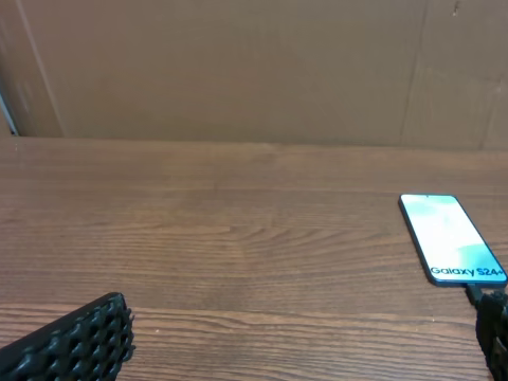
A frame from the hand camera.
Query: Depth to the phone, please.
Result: 34.4 cm.
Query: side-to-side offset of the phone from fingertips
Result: Right 16.4 cm.
